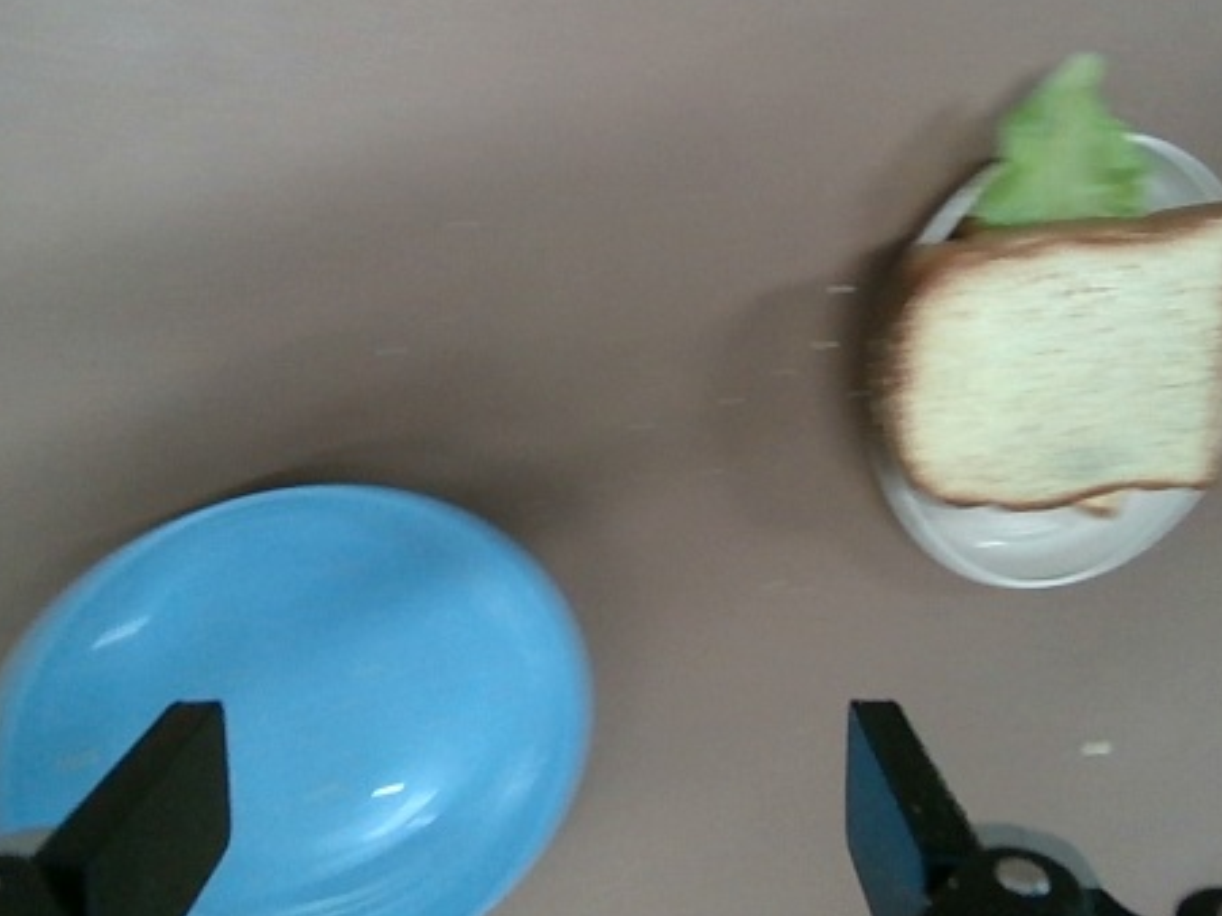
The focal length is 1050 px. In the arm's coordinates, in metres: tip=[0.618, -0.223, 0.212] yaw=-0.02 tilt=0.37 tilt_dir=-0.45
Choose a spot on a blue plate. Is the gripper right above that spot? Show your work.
Blue plate: pixel (391, 654)
Where the gripper would land: (367, 365)
Gap right in the picture ~ 0.000 m
Gap up in the picture ~ -0.108 m
Picture right, in the arm's axes = (cos(yaw), sin(yaw)) = (cos(-0.02), sin(-0.02)) = (1.000, -0.020)
Picture up, in the arm's axes = (-sin(yaw), cos(yaw)) = (0.020, 1.000)
Move = gap right * picture right + gap up * picture up = 0.000 * (1.000, -0.020) + (-0.108) * (0.020, 1.000) = (-0.002, -0.108) m
New position = tip + move = (0.618, -0.223) + (-0.002, -0.108) = (0.616, -0.331) m
Length of the move = sqrt((-0.002)**2 + (-0.108)**2) = 0.108 m
Lined up (within 0.02 m)? 0.108 >= 0.02, so no
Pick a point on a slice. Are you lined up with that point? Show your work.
Slice: pixel (1060, 353)
Where the gripper would land: (367, 365)
Gap right in the picture ~ 0.270 m
Gap up in the picture ~ -0.016 m
Picture right, in the arm's axes = (cos(yaw), sin(yaw)) = (cos(-0.02), sin(-0.02)) = (1.000, -0.020)
Picture up, in the arm's axes = (-sin(yaw), cos(yaw)) = (0.020, 1.000)
Move = gap right * picture right + gap up * picture up = 0.270 * (1.000, -0.020) + (-0.016) * (0.020, 1.000) = (0.270, -0.021) m
New position = tip + move = (0.618, -0.223) + (0.270, -0.021) = (0.888, -0.244) m
Length of the move = sqrt(0.270**2 + (-0.021)**2) = 0.271 m
Lined up (within 0.02 m)? 0.271 >= 0.02, so no
